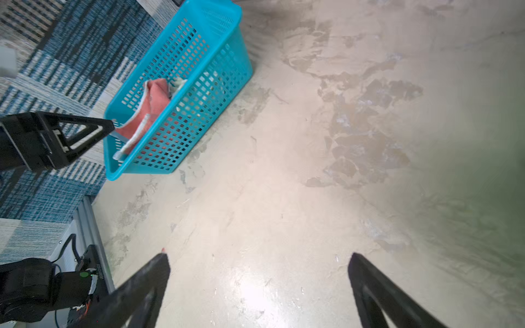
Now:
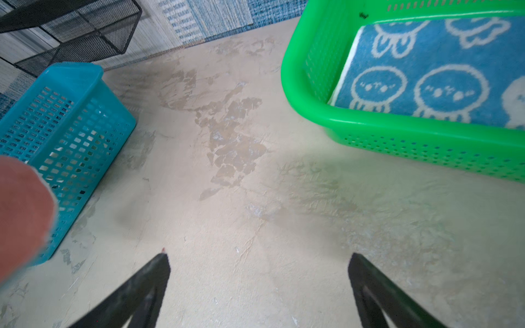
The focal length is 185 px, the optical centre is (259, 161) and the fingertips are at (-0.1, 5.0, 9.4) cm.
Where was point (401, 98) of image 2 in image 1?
out of view
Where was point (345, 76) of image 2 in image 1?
out of view
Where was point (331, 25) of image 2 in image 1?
out of view
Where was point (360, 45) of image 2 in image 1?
out of view
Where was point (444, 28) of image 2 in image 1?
out of view
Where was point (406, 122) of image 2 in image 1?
out of view
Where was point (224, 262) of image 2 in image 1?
[319, 261]
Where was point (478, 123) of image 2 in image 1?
out of view
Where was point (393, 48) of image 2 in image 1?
out of view
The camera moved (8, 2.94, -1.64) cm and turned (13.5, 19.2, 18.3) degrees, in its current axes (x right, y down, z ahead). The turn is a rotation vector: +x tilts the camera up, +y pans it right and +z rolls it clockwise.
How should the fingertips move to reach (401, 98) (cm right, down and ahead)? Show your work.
Same point in image 1: out of view, so can't triangulate
Depth by eye ≈ 18.4 cm
Right of the camera ≈ 14.1 cm
Down from the camera ≈ -5.9 cm
Offset = (right, down, depth) - fingertips = (14.1, -5.9, 18.4) - (-0.1, 5.0, 9.4) = (14.2, -10.9, 9.0) cm
If I closed now, would that point be between the fingertips? no
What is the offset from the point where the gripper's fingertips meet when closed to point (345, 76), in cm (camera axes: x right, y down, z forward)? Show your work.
Same point in image 1: out of view, so can't triangulate
Depth by eye ≈ 21.8 cm
Right of the camera ≈ 10.2 cm
Down from the camera ≈ -9.4 cm
Offset = (right, down, depth) - fingertips = (10.2, -9.4, 21.8) - (-0.1, 5.0, 9.4) = (10.3, -14.4, 12.4) cm
If I closed now, would that point be between the fingertips? no
